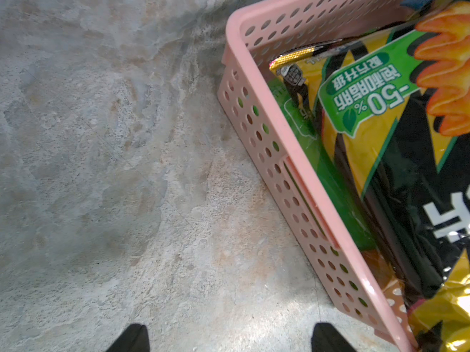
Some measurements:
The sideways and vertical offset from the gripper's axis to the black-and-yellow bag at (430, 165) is 4.8 inches to the right and 1.5 inches up.
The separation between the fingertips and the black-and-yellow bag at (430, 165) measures 5.8 inches.
